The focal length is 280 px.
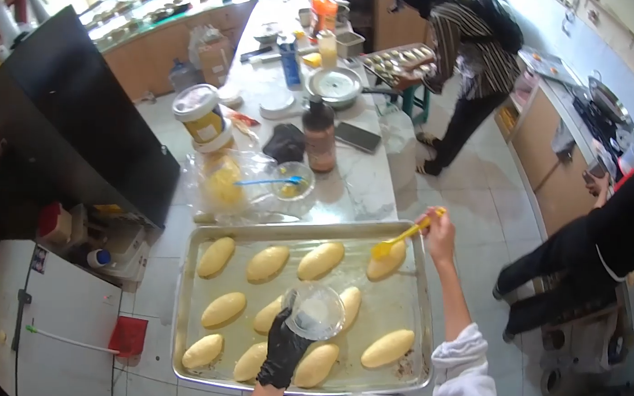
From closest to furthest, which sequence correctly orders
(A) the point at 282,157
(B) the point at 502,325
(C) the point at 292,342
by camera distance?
(C) the point at 292,342 → (A) the point at 282,157 → (B) the point at 502,325

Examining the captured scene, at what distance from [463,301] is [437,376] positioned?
147 millimetres

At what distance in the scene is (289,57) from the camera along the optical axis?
0.893 metres

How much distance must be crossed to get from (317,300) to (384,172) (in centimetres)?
42.5

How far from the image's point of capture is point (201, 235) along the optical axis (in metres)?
0.681

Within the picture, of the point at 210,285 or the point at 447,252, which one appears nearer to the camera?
the point at 447,252

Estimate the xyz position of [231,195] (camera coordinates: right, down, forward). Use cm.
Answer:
(-22.8, -0.9, 72.8)

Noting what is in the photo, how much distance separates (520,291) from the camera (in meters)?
1.199

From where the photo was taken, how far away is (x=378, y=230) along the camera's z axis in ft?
2.186

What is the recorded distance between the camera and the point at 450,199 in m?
1.564

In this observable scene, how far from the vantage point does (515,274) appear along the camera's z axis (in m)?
1.202

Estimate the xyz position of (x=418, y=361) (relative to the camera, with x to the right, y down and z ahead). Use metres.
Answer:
(0.235, 0.361, 0.521)

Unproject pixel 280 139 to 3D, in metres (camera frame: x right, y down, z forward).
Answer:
(-0.110, -0.179, 0.838)

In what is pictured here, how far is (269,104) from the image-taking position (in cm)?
92.9

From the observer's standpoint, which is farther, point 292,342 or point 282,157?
point 282,157

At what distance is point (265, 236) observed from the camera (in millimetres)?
680

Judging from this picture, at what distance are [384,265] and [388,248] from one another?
41 millimetres

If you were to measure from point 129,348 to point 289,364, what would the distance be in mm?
1455

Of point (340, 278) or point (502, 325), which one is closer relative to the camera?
point (340, 278)

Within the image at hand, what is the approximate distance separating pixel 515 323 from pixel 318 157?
4.539ft

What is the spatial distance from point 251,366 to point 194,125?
0.617m

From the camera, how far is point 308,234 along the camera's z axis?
668 millimetres

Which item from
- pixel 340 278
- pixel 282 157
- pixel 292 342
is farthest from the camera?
pixel 282 157
